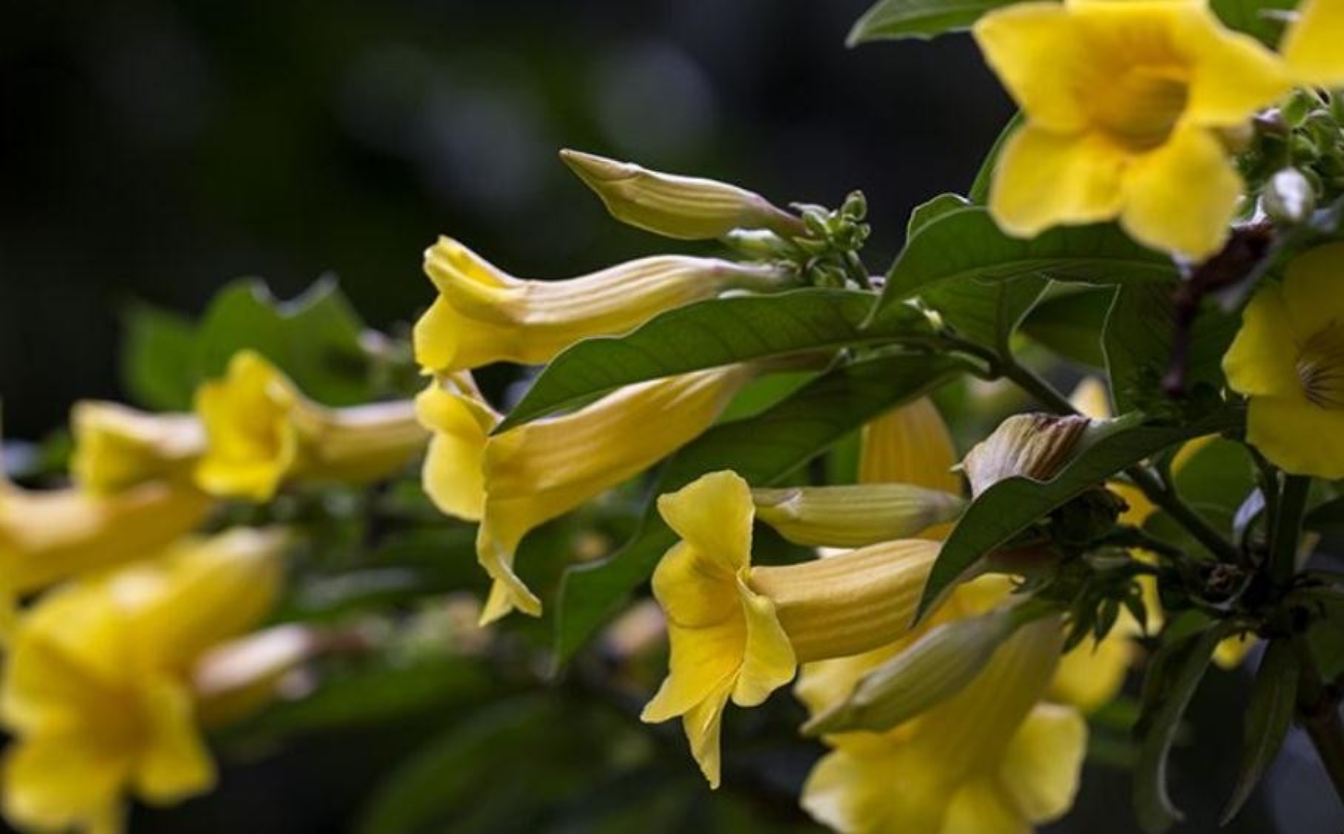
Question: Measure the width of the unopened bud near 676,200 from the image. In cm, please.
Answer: 1.0 centimeters.

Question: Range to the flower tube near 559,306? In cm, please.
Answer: 52.3 centimeters.

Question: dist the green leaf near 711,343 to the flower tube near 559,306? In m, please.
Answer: 0.036 meters.

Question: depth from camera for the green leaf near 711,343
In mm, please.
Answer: 499 millimeters.

